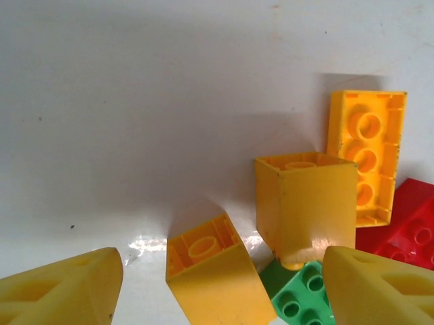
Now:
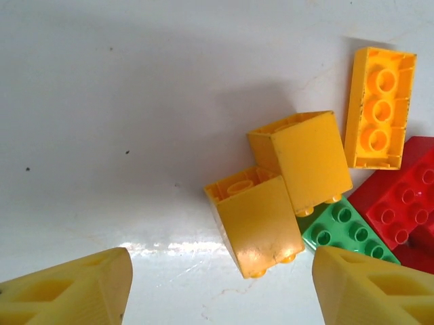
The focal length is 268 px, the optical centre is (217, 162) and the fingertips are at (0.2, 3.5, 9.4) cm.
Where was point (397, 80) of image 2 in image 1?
[385, 121]
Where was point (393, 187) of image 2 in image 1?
[380, 249]
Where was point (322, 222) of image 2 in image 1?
[291, 289]
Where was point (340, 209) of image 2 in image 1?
[310, 277]
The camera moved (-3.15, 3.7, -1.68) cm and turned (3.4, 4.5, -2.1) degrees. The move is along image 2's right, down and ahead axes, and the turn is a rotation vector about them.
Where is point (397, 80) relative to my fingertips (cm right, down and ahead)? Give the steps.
Match in image 1: (385, 121)
Lens distortion: small
Corrected for the turn = (385, 121) rotated by (-3.4, -4.5, 2.1) degrees = (357, 144)
Shift in y = 144 - 80 = 64 px
Pixels from centre = 144 - 162 = -18 px
Depth = (focal length × move down - pixels from centre × move ahead) / shift = (268 × 3.7 - (-18) × (-1.68)) / 64 = (991.6 - 30.24) / 64 = 961.36 / 64 = 15.0 cm
Right of the camera ≈ 10.3 cm
Down from the camera ≈ -4.7 cm
Offset = (right, down, depth) - fingertips = (10.3, -4.7, 15.0) - (0.2, 3.5, 9.4) = (10.1, -8.2, 5.6) cm
Between the fingers? no
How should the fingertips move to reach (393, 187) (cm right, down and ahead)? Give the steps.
Match in image 1: (380, 249)
Lens distortion: small
Corrected for the turn = (380, 249) rotated by (-3.4, -4.5, 2.1) degrees = (352, 268)
Shift in y = 268 - 187 = 81 px
Pixels from centre = 268 - 162 = 106 px
Depth = (focal length × move down - pixels from centre × move ahead) / shift = (268 × 3.7 - 106 × (-1.68)) / 81 = (991.6 - (-178.08)) / 81 = 1169.68 / 81 = 14.4 cm
Right of the camera ≈ 9.6 cm
Down from the camera ≈ 1.4 cm
Offset = (right, down, depth) - fingertips = (9.6, 1.4, 14.4) - (0.2, 3.5, 9.4) = (9.4, -2.1, 5.0) cm
Between the fingers? no
